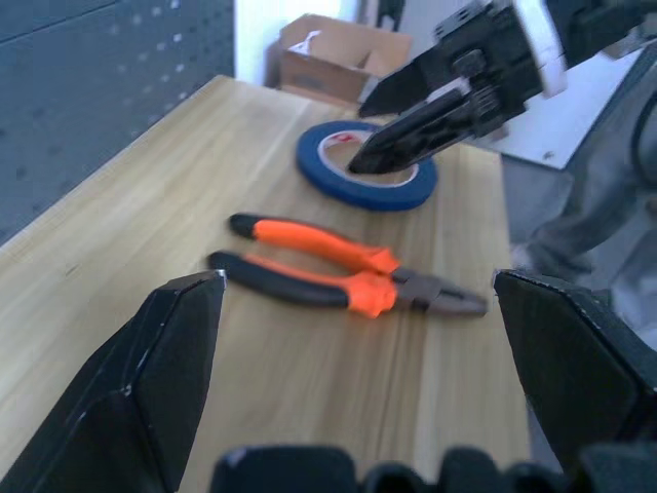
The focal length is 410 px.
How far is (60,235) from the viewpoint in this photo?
0.232 meters

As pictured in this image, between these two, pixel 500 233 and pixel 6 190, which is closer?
pixel 6 190

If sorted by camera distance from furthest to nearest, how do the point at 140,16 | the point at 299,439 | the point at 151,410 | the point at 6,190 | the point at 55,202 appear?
the point at 140,16, the point at 55,202, the point at 6,190, the point at 299,439, the point at 151,410

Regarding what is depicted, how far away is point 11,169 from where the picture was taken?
0.209 meters

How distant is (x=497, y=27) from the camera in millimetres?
194

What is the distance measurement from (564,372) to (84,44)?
287 millimetres

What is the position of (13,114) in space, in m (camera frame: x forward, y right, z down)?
(0.203, -0.160, -0.068)

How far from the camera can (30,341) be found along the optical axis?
0.612 ft

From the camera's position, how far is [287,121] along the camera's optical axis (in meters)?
0.363

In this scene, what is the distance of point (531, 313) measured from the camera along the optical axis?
0.287 feet

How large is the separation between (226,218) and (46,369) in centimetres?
12.7

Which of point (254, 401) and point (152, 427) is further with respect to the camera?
point (254, 401)

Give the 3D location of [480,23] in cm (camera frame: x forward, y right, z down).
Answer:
(19.5, 7.4, -11.0)

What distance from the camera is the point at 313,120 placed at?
37.0cm

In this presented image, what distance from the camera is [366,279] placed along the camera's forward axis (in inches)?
8.63

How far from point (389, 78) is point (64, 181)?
0.220 metres

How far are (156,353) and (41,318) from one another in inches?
6.81

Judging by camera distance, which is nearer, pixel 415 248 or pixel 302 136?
pixel 415 248

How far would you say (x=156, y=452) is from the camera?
0.064 metres

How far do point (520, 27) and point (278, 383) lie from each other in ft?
0.668

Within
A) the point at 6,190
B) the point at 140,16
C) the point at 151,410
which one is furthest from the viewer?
the point at 140,16

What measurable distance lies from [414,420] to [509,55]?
182 mm

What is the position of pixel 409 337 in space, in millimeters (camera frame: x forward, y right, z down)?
(218, 43, 48)
